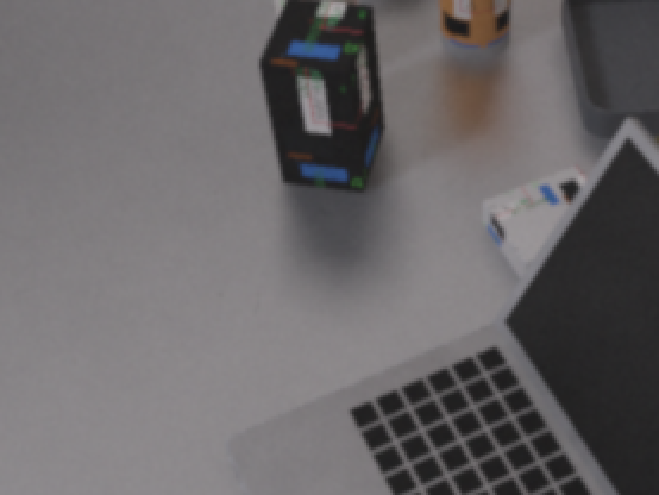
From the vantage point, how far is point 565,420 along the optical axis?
805mm

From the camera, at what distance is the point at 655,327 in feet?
2.431

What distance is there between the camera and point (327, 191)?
981 millimetres

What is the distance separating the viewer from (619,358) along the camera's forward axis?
0.765 m

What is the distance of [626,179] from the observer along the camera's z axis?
764 millimetres
